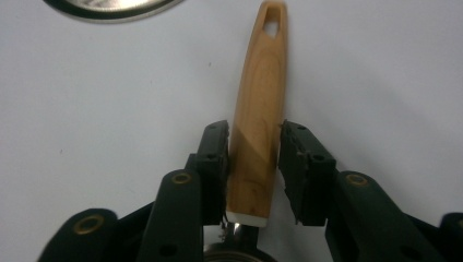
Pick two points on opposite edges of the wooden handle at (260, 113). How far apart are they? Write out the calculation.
Physical span ≈ 1.9 cm
Edge pixels: (236, 110), (282, 116)
Span in pixels = √((282 − 236)² + (116 − 110)²) = 46 px
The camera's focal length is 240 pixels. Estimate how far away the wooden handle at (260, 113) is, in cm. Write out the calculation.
Depth = focal length × physical span / span in pixels = 240 × 1.9 / 46 = 9.9 cm
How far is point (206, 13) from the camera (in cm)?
14.9
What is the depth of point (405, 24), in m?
0.137
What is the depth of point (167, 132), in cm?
12.9
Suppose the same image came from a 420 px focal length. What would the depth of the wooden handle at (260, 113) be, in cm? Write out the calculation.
Depth = focal length × physical span / span in pixels = 420 × 1.9 / 46 = 17.3 cm
